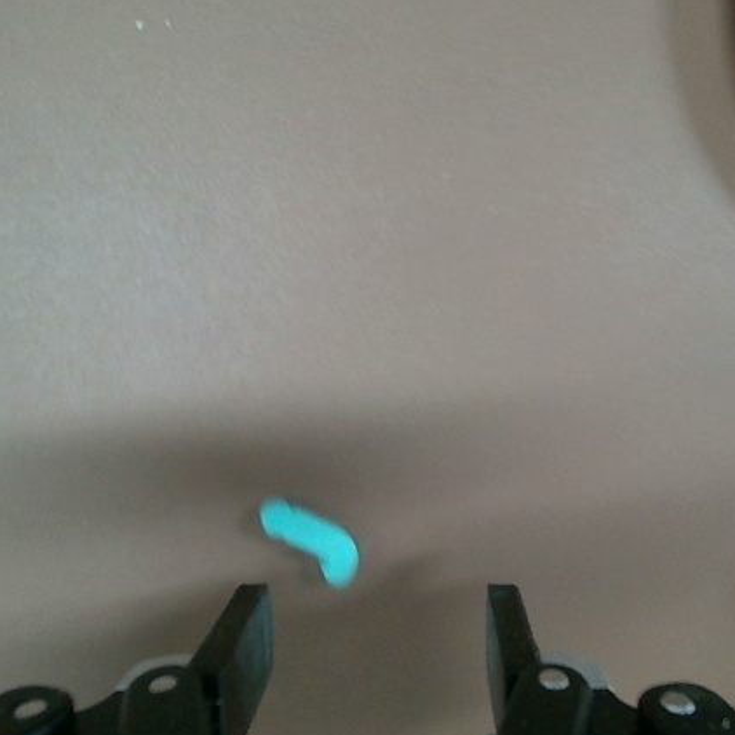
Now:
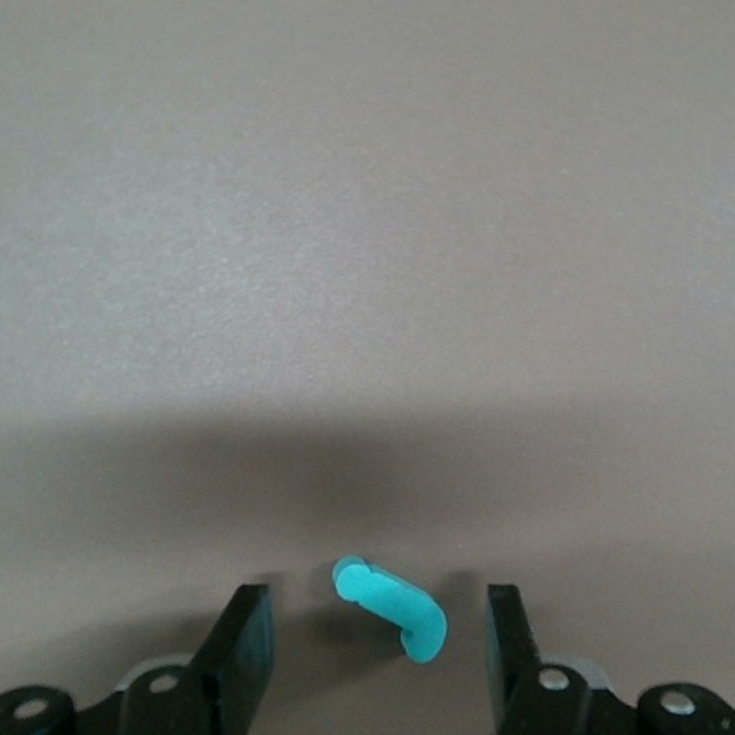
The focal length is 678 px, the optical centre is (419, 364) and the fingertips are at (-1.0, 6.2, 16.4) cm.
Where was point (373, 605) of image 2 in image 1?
[294, 537]
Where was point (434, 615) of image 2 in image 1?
[346, 543]
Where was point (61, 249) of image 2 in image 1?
[14, 249]
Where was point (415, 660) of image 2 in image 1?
[333, 585]
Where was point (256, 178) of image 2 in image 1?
[183, 185]
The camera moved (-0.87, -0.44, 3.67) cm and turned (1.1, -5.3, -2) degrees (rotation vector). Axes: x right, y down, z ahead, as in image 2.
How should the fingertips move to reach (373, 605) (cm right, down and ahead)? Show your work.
In image 1: (294, 537)
Lens distortion: small
With the camera's turn undone = (294, 537) rotated by (-1.1, 5.3, 2) degrees = (351, 545)
Disparity in y = 545 − 605 = -60 px
Pixels from centre = 545 − 364 = 181 px
Depth = (focal length × move down − pixels from centre × move ahead) / disparity = (678 × (-0.44) − 181 × 3.67) / (-60) = (-298.32 − 664.27) / (-60) = -962.59 / (-60) = 16.0 cm
Right of the camera = (x − centre x) × depth / focal length = (373 − 419) × 16.0 / 678 = -1.1 cm
Down from the camera = (y − centre y) × depth / focal length = (605 − 364) × 16.0 / 678 = 5.7 cm
Offset = (right, down, depth) − fingertips = (-1.1, 5.7, 16.0) − (-1.0, 6.2, 16.4) = (-0.1, -0.5, -0.4) cm
Between the fingers? yes
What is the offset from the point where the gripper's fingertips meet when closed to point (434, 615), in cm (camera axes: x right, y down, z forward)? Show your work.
In image 1: (346, 543)
Lens distortion: small
With the camera's turn undone = (346, 543) rotated by (-1.1, 5.3, 2) degrees = (402, 554)
Disparity in y = 554 − 615 = -61 px
Pixels from centre = 554 − 364 = 190 px
Depth = (focal length × move down − pixels from centre × move ahead) / disparity = (678 × (-0.44) − 190 × 3.67) / (-61) = (-298.32 − 697.3) / (-61) = -995.62 / (-61) = 16.3 cm
Right of the camera = (x − centre x) × depth / focal length = (434 − 419) × 16.3 / 678 = 0.4 cm
Down from the camera = (y − centre y) × depth / focal length = (615 − 364) × 16.3 / 678 = 6.0 cm
Offset = (right, down, depth) − fingertips = (0.4, 6.0, 16.3) − (-1.0, 6.2, 16.4) = (1.4, -0.2, -0.1) cm
Between the fingers? yes
